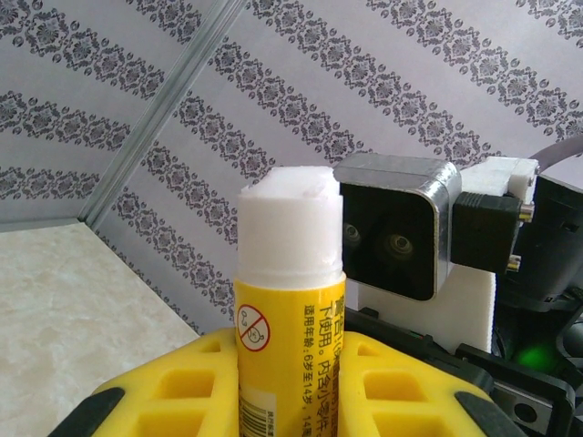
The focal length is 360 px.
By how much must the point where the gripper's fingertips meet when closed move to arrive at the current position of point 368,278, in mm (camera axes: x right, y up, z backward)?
(29, 14, -36)

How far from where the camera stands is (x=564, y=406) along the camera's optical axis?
0.357ft

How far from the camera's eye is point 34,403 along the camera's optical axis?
1.415 ft

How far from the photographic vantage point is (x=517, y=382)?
0.117 m

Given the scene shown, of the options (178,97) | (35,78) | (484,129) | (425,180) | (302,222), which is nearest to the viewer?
(302,222)

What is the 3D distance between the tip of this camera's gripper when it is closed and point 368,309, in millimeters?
72

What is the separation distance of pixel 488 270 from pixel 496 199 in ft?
0.074

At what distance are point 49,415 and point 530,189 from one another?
544 millimetres

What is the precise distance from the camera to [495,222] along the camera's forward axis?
0.101m

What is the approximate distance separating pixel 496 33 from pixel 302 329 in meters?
0.741

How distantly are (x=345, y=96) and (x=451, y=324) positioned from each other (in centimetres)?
62.7

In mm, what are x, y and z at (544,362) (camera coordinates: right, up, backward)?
(143, -78, -196)

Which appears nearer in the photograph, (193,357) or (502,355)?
(193,357)

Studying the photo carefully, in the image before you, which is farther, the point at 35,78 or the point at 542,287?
the point at 35,78

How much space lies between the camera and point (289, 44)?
2.333 feet

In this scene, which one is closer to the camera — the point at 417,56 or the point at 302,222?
the point at 302,222

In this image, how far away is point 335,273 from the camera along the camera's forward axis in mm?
77

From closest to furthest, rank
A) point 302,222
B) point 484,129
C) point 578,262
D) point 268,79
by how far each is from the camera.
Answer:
point 302,222 → point 578,262 → point 484,129 → point 268,79

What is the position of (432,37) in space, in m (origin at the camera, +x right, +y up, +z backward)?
(0.266, 0.333, -0.643)

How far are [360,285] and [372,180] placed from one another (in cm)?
6.1

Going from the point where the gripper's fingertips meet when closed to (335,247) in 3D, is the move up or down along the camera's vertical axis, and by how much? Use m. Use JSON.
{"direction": "up", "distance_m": 0.029}

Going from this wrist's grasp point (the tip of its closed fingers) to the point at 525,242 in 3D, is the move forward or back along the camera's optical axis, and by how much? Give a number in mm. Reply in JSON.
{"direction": "forward", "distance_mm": 70}

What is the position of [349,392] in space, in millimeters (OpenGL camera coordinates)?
(12, -31, -65)

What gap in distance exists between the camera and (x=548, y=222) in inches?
6.23

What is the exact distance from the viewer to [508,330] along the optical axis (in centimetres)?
20.1

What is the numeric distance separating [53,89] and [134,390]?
0.655 meters

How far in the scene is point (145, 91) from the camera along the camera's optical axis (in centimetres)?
73.0
